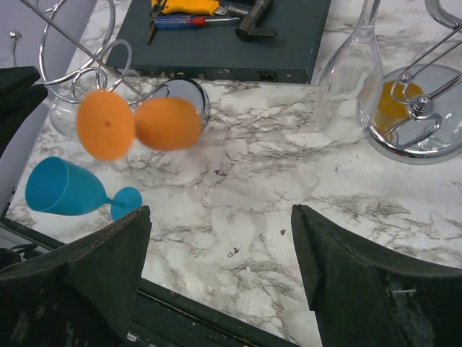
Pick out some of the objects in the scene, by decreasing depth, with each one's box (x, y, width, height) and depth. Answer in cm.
blue screwdriver: [154, 15, 86, 15], 55.3 cm
dark gray metal box: [108, 0, 223, 83], 51.3 cm
blue plastic goblet: [25, 157, 117, 63], 44.3 cm
clear wine glass: [49, 98, 30, 44], 42.3 cm

